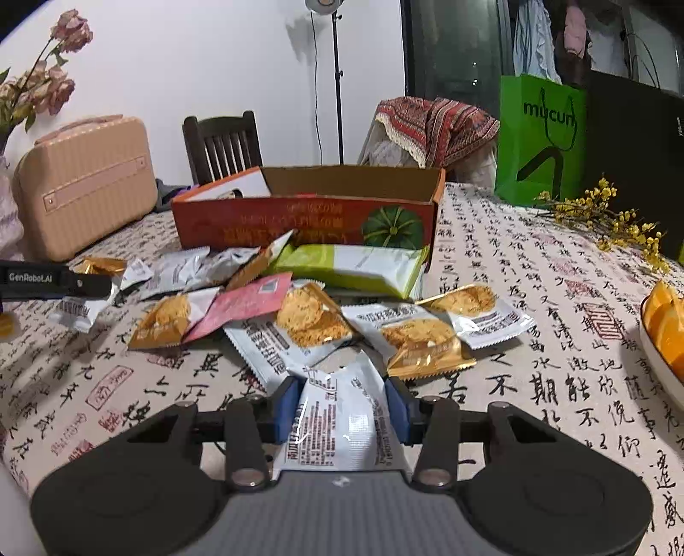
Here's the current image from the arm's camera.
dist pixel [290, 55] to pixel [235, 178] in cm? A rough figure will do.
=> 152 cm
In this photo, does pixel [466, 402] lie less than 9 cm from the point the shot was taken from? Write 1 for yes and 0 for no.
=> 0
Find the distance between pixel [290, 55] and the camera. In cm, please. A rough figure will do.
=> 136 cm
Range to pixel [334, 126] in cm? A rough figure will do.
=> 166 cm
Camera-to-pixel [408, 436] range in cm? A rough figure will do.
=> 9 cm
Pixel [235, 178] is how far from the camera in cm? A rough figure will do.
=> 48 cm
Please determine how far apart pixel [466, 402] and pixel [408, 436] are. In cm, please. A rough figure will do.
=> 10 cm
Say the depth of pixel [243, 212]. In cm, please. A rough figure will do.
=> 33 cm
